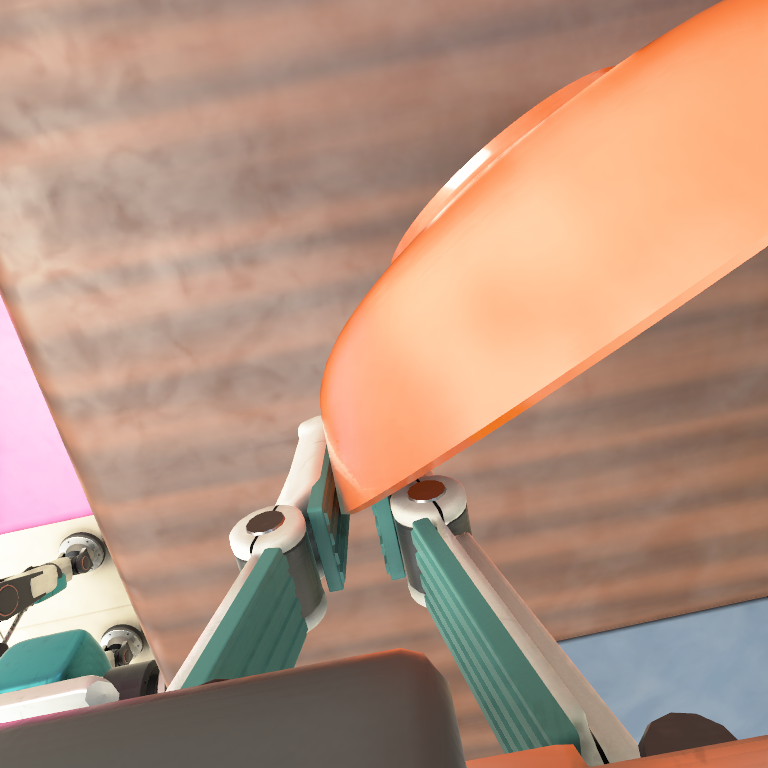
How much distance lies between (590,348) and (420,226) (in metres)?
0.076

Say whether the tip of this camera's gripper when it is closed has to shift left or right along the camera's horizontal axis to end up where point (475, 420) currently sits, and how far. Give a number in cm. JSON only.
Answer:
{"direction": "right", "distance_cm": 2.3}

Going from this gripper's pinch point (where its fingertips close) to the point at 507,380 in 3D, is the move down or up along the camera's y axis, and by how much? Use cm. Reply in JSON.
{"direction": "up", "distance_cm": 2.6}

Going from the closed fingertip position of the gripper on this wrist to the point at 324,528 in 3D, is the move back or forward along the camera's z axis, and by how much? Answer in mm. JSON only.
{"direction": "back", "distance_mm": 41}

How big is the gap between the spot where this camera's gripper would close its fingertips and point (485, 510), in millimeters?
262

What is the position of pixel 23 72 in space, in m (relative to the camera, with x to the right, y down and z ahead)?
(-0.198, -0.171, 0.305)

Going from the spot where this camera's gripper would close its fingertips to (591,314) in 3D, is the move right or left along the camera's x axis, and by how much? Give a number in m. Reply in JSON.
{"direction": "right", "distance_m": 0.037}

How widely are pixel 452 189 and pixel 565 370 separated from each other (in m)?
0.071

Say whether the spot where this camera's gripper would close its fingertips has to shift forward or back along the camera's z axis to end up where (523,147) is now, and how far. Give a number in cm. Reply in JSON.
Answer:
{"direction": "back", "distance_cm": 7.6}

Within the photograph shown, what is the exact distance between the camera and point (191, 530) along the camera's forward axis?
0.399 m

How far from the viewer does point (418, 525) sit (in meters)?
0.114

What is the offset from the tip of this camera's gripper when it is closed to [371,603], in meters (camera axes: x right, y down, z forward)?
(-0.002, 0.144, 0.258)

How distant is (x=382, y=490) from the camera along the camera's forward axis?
10.8 cm

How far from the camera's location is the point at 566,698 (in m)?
0.072

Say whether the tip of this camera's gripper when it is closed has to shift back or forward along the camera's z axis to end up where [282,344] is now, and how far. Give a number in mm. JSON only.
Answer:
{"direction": "forward", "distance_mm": 191}

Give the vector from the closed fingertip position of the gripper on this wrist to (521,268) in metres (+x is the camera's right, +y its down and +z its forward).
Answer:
(0.029, -0.043, -0.085)

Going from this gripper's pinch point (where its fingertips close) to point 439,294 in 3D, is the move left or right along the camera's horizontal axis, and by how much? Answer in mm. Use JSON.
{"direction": "right", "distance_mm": 18}

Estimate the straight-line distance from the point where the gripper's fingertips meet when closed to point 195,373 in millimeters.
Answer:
227

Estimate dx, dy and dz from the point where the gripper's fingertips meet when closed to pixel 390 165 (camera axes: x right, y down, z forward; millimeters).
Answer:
(12, -156, 162)

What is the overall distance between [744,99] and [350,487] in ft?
0.317
